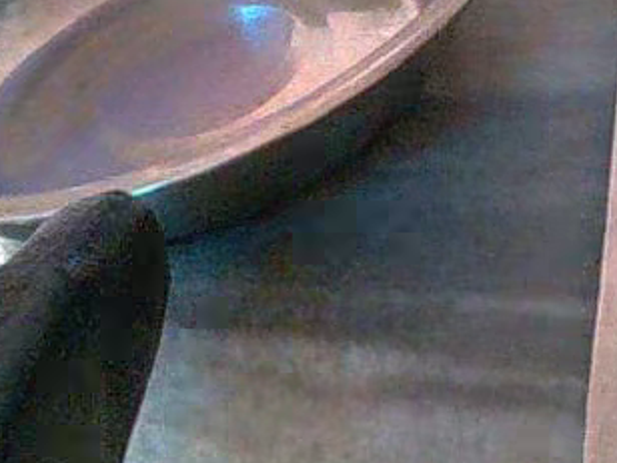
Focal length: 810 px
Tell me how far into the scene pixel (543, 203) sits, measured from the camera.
13.2 cm

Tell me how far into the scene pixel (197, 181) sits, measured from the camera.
12.4 cm

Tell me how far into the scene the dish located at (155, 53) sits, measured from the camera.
20.2 cm

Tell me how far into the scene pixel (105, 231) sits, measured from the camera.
8.8 cm

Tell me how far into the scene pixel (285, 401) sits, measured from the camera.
12.4 cm

